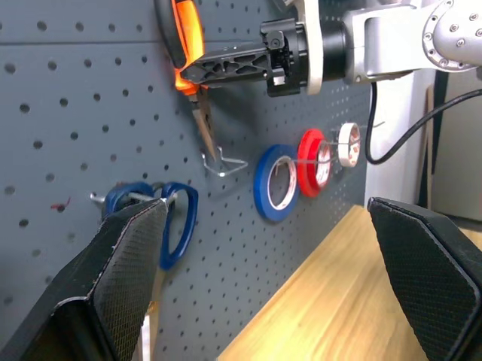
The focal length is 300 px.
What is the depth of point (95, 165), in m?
0.230
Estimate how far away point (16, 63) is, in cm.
18.2
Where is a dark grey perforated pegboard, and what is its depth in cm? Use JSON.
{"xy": [96, 116], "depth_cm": 22.3}
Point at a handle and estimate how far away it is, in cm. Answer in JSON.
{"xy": [178, 16], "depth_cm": 24.5}
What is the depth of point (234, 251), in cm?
38.6
